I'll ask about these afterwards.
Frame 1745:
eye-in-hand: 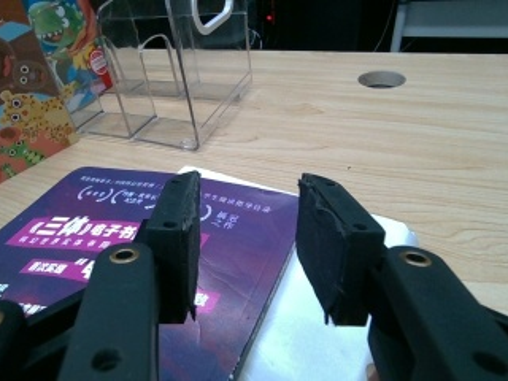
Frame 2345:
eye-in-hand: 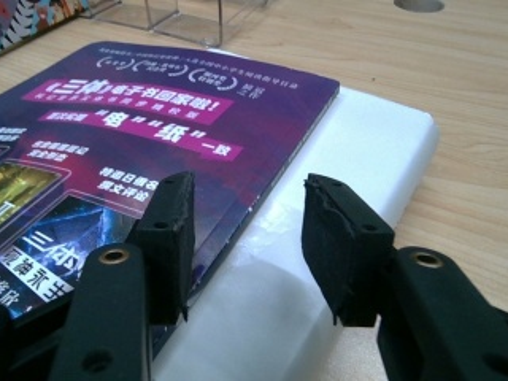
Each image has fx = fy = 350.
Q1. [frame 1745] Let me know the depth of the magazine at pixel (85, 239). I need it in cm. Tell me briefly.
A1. Somewhere near 18.5 centimetres.

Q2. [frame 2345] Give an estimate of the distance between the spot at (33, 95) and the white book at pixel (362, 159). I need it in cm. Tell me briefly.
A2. Approximately 19.1 centimetres.

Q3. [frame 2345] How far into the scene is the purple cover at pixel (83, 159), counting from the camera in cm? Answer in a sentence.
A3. It's roughly 14.4 centimetres from the lens.

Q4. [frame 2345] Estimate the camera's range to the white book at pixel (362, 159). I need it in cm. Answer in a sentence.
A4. It's roughly 16.0 centimetres from the lens.

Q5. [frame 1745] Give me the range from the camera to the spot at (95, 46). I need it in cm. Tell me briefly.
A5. About 43.7 centimetres from the camera.

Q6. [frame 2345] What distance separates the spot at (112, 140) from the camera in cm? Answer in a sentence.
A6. It's 15.3 centimetres away.

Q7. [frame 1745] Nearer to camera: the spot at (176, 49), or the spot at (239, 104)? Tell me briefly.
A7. The spot at (176, 49).

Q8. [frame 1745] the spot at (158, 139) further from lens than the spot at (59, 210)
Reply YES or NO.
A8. YES

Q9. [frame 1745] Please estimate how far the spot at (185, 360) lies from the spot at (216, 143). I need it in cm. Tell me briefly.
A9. Approximately 23.2 centimetres.

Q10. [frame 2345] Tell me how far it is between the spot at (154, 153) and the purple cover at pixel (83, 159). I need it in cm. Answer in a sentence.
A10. It comes to 3.1 centimetres.

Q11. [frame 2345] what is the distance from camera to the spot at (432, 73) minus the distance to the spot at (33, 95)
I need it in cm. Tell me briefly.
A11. Roughly 8.8 centimetres farther from the camera.

